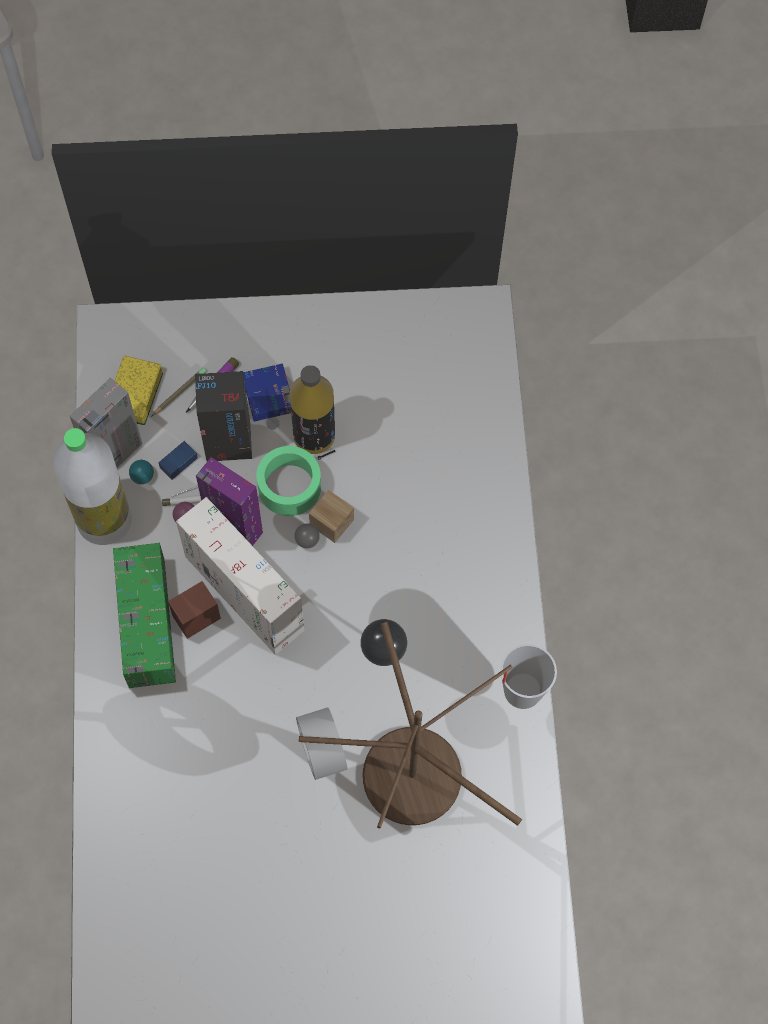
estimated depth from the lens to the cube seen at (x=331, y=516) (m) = 2.76
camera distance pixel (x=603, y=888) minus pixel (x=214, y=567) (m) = 0.86
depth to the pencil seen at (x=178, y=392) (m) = 2.89
